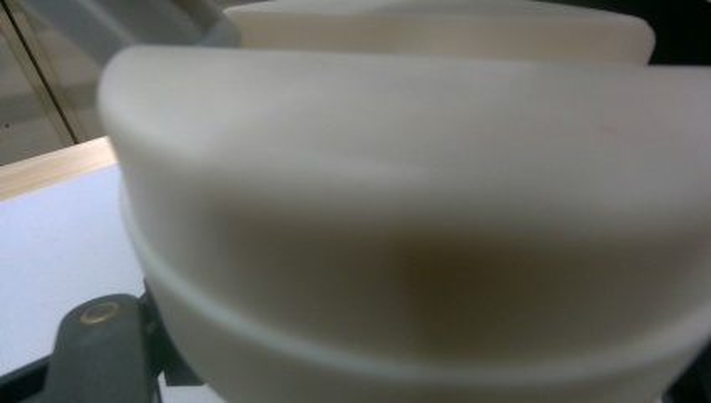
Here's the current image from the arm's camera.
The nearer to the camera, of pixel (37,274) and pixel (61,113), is pixel (37,274).
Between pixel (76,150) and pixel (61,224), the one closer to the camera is pixel (61,224).
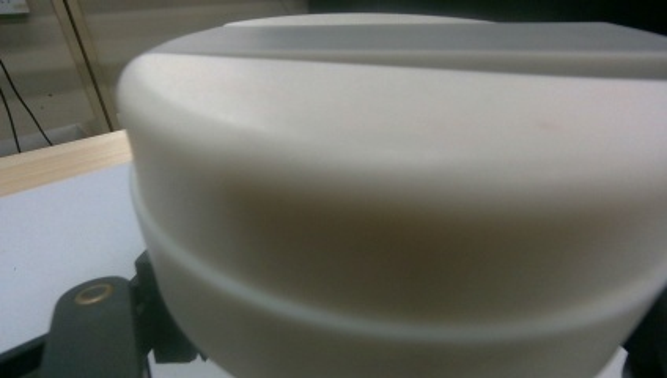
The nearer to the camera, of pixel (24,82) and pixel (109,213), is pixel (109,213).
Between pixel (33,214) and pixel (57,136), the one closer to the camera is pixel (33,214).
